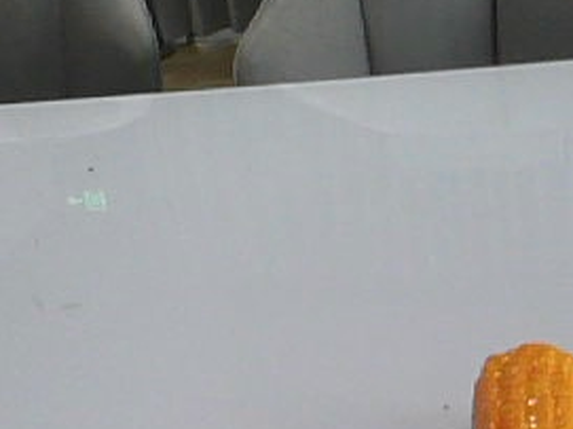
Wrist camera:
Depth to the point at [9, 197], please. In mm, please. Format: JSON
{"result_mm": 746}
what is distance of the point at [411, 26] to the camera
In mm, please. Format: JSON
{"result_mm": 1032}
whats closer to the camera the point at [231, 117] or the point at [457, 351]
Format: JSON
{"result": "point at [457, 351]"}
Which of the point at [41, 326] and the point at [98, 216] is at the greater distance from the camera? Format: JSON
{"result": "point at [98, 216]"}
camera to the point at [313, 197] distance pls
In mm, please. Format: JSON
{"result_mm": 678}
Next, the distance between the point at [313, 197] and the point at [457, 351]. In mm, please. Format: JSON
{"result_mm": 217}
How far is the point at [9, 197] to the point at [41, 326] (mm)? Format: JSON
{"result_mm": 206}
